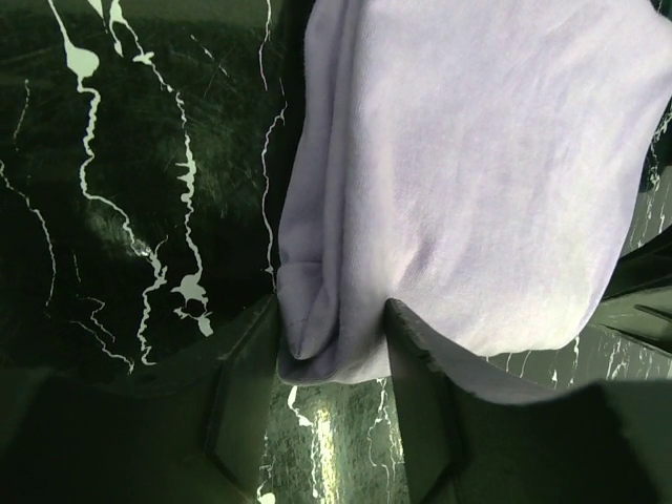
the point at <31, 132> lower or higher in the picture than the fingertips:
Higher.
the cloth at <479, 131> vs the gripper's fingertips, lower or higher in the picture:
Higher.
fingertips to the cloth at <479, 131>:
9.7 centimetres.
